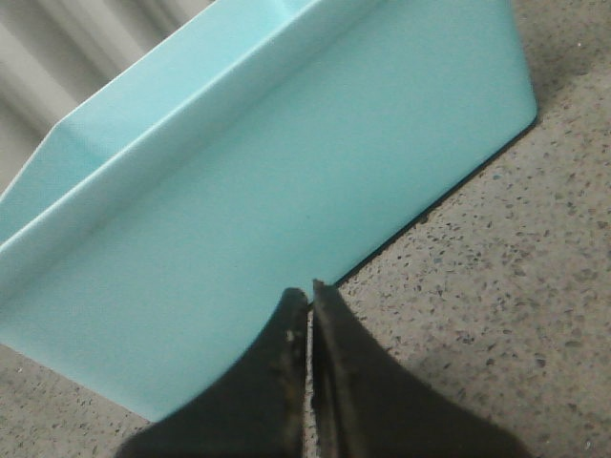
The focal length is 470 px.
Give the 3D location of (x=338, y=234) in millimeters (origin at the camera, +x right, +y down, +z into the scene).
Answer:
(13, 10, 194)

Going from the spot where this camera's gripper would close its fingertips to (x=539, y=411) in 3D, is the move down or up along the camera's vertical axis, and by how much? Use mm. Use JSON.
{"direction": "down", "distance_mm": 22}

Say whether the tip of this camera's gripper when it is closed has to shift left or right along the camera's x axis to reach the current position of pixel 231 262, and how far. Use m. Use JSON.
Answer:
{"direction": "left", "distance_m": 0.028}

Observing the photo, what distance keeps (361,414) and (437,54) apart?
0.495 feet

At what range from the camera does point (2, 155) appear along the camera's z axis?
0.588 m

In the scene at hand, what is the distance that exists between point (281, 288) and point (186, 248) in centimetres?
4.4

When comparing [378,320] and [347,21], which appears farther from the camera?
[378,320]

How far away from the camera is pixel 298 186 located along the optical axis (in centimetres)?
17.7

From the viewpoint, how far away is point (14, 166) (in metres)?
0.599

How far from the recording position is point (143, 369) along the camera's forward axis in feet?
0.604

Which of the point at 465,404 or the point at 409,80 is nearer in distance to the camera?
the point at 465,404

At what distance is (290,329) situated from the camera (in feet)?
0.289

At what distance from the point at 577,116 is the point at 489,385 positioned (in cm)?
12.8

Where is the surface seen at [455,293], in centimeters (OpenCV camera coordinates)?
(5.5, 3.0, 17.2)

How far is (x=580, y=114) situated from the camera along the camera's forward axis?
0.204 metres

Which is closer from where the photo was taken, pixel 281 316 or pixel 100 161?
pixel 281 316

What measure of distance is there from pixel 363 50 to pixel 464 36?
0.140 ft

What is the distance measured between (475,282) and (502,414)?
0.049 meters

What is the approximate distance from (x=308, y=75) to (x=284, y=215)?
0.171 feet

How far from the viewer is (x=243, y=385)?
0.068 meters

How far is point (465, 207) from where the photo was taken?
0.663 feet

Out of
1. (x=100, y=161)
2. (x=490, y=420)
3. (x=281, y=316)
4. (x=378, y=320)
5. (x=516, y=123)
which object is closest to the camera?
(x=281, y=316)

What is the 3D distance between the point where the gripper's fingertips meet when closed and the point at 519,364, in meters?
0.070

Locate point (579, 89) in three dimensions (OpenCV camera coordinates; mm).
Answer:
(125, -55, 217)

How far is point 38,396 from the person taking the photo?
29.4 cm

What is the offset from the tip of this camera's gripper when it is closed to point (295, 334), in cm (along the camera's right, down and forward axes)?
(-0.2, -1.0, -3.0)

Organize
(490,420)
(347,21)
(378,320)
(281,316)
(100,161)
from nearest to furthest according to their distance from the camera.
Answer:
(281,316) → (490,420) → (347,21) → (378,320) → (100,161)
